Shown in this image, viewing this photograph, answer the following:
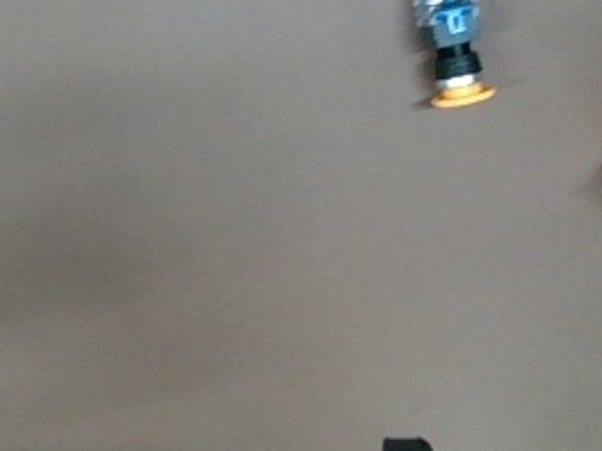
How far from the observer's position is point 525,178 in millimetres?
622

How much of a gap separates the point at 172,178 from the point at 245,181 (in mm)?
49

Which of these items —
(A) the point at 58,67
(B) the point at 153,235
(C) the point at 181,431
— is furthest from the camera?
(C) the point at 181,431

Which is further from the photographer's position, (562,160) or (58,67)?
(562,160)

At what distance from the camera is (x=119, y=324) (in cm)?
61.7

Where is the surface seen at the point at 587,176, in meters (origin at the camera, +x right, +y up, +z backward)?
(0.191, 0.035, -0.627)

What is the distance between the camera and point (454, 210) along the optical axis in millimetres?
623

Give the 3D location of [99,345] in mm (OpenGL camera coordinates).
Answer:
(-143, -84, -620)

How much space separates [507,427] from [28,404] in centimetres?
34.7

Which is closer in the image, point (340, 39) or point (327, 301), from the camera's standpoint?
point (340, 39)

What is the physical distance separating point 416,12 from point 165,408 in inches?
12.86

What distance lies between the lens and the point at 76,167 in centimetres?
57.7

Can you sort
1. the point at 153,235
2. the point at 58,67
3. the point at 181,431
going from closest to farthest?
the point at 58,67 → the point at 153,235 → the point at 181,431

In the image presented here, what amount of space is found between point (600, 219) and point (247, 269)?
0.245 metres

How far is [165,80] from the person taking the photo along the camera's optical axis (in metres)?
0.567

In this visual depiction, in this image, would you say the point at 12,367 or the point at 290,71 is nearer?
the point at 290,71

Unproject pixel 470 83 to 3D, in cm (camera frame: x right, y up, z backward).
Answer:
(10.4, 8.9, -56.1)

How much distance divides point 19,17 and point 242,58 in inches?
5.80

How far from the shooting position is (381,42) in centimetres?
57.8

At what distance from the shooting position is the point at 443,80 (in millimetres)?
562

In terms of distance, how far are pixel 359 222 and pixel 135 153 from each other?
15.9 cm

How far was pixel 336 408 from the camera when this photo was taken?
2.163 ft

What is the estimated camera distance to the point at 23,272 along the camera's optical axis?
595 millimetres
